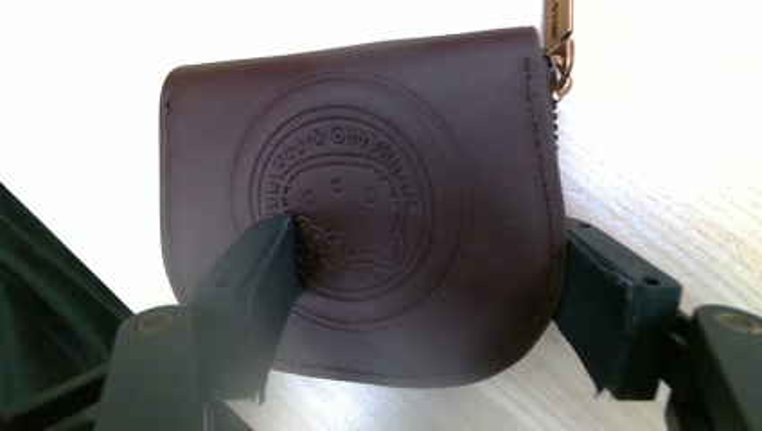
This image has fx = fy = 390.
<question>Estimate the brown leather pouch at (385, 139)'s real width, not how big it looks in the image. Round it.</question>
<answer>11 centimetres</answer>
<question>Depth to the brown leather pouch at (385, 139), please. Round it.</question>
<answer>9 centimetres</answer>
